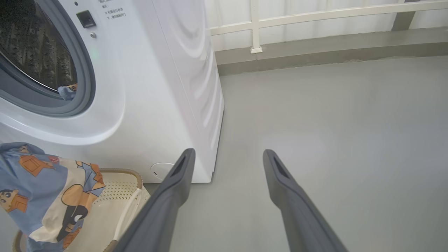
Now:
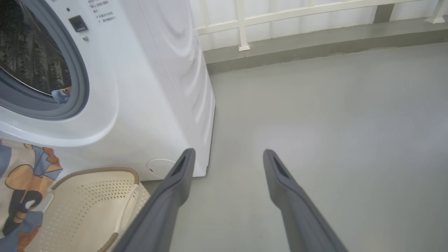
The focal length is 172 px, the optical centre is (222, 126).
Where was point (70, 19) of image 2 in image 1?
[78, 14]
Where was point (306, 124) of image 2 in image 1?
[318, 133]
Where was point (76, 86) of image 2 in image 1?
[82, 83]
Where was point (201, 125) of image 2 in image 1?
[209, 129]
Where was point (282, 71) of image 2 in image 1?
[294, 76]
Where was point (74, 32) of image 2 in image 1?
[82, 28]
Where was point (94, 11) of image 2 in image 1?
[103, 6]
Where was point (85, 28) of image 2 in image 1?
[93, 24]
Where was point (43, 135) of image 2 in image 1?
[48, 131]
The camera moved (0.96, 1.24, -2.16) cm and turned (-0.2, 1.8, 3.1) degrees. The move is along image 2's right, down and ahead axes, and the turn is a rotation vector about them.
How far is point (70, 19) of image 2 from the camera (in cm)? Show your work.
Match in image 1: (78, 14)
Lens distortion: too large to triangulate
Depth ≈ 25.4 cm
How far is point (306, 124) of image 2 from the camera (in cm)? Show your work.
Match in image 1: (318, 133)
Lens distortion: small
With the camera's turn undone = (318, 133) rotated by (0.2, -1.8, -3.1) degrees = (311, 127)
Shift in x = 311 - 306 = 5 px, too small to triangulate
Depth ≈ 59.5 cm
